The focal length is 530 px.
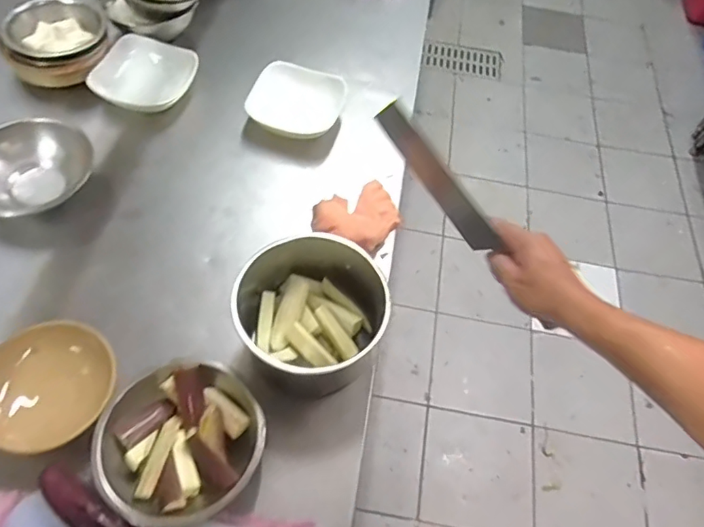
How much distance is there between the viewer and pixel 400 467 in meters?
1.39

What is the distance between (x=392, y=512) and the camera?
132.9 centimetres

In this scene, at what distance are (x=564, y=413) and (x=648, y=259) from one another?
661 mm

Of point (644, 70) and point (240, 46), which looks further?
point (644, 70)

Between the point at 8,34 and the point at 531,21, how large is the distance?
91.51 inches

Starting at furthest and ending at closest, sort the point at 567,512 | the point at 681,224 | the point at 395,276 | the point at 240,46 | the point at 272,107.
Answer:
the point at 681,224, the point at 395,276, the point at 567,512, the point at 240,46, the point at 272,107

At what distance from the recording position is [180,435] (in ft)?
1.92

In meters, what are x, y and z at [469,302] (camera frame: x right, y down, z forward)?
(0.357, 0.119, 1.619)

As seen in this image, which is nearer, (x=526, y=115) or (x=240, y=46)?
(x=240, y=46)

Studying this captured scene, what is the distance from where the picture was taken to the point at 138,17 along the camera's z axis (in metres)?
0.92

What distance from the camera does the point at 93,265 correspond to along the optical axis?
27.54 inches

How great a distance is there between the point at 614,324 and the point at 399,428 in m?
1.01

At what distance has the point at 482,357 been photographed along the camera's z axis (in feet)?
5.11

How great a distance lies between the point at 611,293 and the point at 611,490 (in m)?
0.61

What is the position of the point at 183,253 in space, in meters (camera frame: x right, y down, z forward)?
(-0.237, -0.014, 0.749)

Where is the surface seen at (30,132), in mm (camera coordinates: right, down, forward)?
(-460, -187, 761)

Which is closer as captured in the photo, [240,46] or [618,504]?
[240,46]

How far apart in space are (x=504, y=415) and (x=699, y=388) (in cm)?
107.7

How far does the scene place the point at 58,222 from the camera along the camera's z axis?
0.79m

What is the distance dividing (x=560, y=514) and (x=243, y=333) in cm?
118.6

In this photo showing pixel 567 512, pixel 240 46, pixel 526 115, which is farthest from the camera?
pixel 526 115

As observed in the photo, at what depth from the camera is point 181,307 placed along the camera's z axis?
2.306 feet

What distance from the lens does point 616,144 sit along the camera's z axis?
212.5 centimetres
